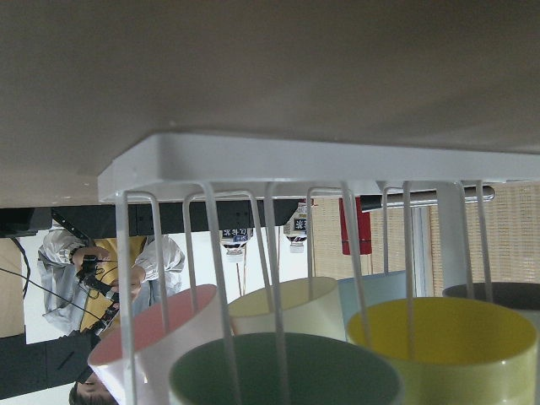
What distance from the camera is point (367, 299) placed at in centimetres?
26.2

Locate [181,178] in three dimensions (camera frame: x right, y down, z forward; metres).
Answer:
(-0.026, -0.008, 0.113)

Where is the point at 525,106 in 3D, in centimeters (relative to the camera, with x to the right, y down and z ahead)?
(6.9, -2.7, 10.6)

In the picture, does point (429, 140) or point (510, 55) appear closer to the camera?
point (510, 55)

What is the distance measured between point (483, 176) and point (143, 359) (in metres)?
0.183

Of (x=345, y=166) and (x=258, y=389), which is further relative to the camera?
(x=258, y=389)

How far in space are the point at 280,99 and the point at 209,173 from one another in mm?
39

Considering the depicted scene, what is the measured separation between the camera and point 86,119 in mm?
95

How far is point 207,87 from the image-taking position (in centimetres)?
7.6

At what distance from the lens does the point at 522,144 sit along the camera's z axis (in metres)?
0.177

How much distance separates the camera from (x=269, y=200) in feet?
0.518

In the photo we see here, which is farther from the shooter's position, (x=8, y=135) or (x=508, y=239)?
(x=508, y=239)

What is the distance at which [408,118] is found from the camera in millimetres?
112

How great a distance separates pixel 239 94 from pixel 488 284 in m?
0.207

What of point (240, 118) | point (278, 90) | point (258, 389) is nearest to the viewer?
point (278, 90)

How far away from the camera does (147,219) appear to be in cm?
57.3

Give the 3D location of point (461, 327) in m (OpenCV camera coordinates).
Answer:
(0.090, 0.058, 0.184)

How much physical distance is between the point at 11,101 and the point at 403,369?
0.143m

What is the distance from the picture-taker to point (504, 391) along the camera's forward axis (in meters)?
0.132

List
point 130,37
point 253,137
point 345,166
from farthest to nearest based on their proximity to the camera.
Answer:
point 345,166 → point 253,137 → point 130,37

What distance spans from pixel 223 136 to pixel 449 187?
0.209 m

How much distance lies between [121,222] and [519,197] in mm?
1319

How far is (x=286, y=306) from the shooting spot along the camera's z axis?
0.839ft
